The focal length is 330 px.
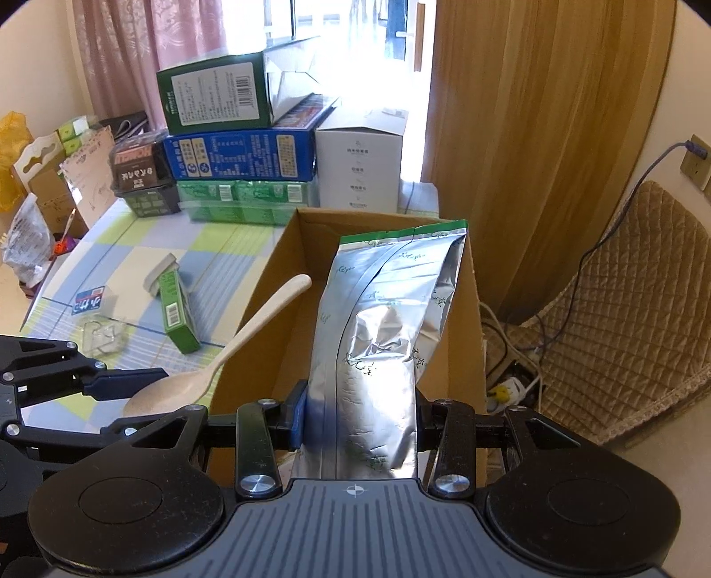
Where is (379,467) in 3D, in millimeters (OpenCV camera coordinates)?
(8, 47, 90)

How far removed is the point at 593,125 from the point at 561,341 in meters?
0.547

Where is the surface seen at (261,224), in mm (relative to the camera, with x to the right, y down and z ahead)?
(-176, -164, 617)

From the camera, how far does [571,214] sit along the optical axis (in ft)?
2.236

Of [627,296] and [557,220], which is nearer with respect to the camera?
[627,296]

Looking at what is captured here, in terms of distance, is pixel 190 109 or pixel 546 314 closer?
pixel 190 109

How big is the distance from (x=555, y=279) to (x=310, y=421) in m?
0.979

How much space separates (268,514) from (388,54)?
1957mm

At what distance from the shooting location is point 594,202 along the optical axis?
2.086ft

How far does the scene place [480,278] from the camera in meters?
0.909

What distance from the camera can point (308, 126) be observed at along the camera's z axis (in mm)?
465

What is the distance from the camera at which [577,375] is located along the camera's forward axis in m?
0.651

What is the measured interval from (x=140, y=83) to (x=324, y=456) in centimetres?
198.1

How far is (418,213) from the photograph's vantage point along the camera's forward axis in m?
0.629

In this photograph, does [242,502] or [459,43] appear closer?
[242,502]

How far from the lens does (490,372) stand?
77.9cm

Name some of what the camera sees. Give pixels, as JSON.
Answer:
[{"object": "silver foil pouch", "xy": [386, 320]}]

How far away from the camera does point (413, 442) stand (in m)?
0.091
